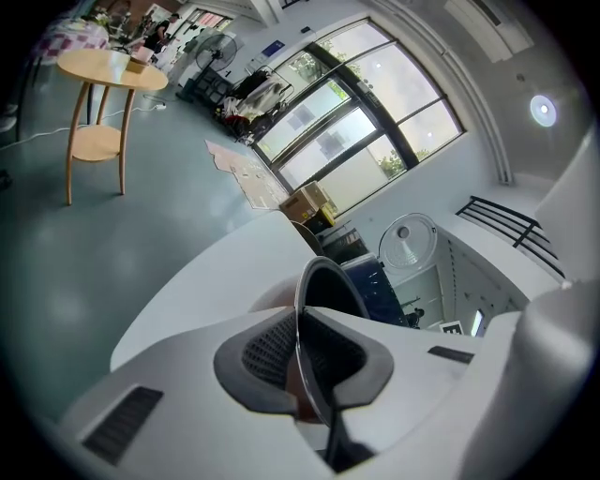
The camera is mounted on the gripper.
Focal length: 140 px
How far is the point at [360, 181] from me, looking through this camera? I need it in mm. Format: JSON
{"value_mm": 2882}
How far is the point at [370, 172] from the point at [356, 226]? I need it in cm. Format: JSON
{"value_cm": 123.1}
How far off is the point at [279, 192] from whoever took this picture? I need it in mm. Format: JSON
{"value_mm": 2844}
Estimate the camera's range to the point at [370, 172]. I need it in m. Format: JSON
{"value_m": 2.772}
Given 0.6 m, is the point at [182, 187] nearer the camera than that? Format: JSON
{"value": false}
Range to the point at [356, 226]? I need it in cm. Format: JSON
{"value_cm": 305.7}
